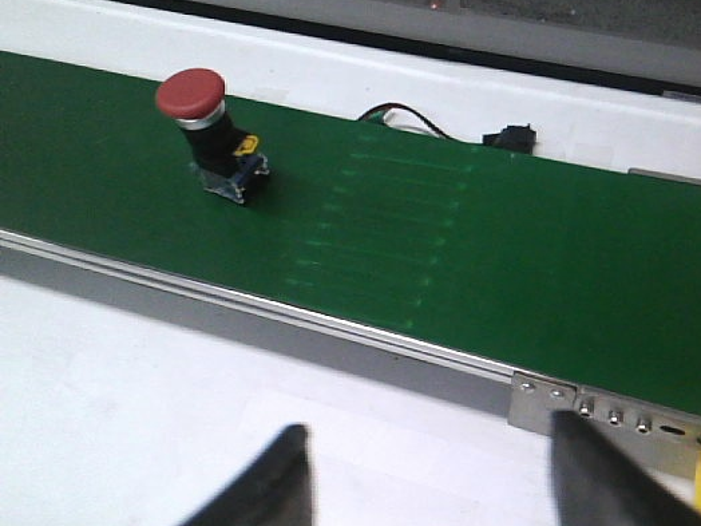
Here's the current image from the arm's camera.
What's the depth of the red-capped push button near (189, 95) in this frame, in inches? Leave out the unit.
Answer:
14
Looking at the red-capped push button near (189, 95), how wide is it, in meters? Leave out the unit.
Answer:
0.04
